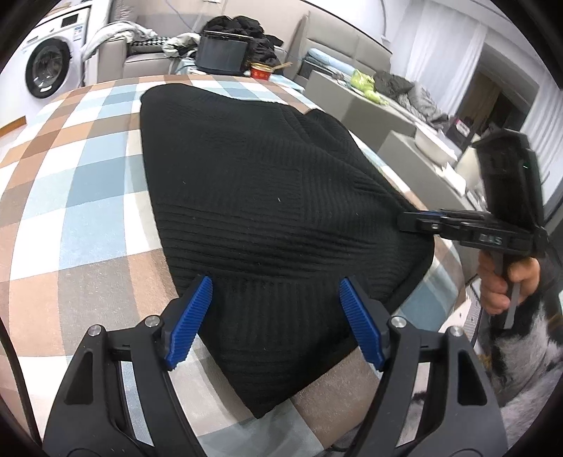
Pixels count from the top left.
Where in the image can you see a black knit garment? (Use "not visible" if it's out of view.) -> (267, 218)
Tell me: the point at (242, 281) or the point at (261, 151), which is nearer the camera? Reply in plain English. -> Between the point at (242, 281) and the point at (261, 151), the one more in the foreground is the point at (242, 281).
